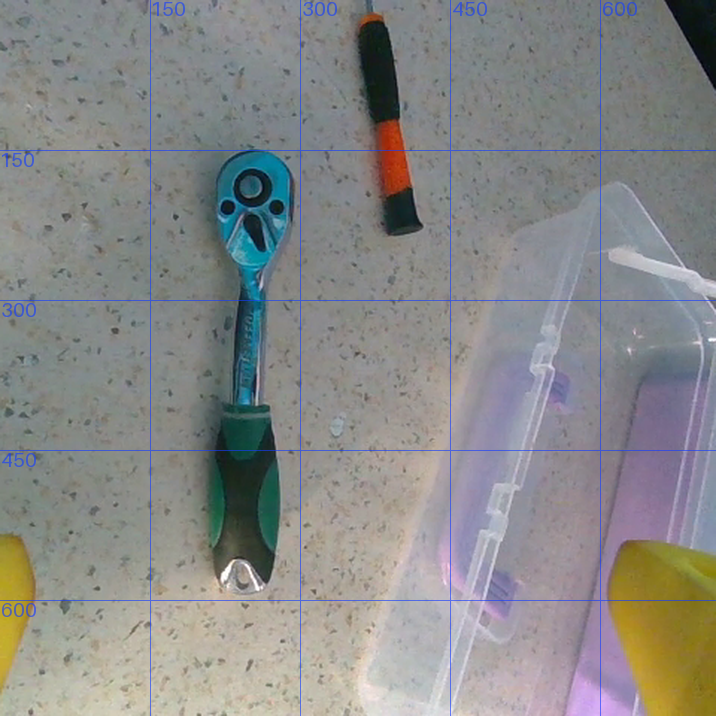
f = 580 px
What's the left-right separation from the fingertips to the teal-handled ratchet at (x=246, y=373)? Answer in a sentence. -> Seen from the wrist camera, the teal-handled ratchet at (x=246, y=373) is offset from the fingertips by 2.5 cm to the left.
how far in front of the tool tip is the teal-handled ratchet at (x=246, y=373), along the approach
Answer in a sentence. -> To be level with the teal-handled ratchet at (x=246, y=373), the gripper must still advance 10.5 cm.
